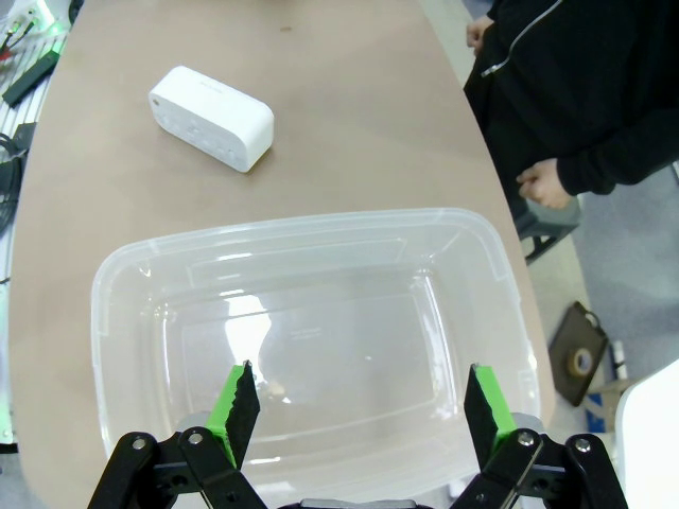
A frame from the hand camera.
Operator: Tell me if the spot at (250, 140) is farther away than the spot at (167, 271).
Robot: Yep
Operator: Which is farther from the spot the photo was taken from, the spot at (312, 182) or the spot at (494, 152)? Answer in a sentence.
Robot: Between the spot at (312, 182) and the spot at (494, 152), the more distant from the lens is the spot at (494, 152).
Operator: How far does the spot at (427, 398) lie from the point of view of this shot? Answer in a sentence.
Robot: The spot at (427, 398) has a depth from the camera of 36.0 centimeters.
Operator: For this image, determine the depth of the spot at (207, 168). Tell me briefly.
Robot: The camera depth at the spot at (207, 168) is 39.6 centimeters.
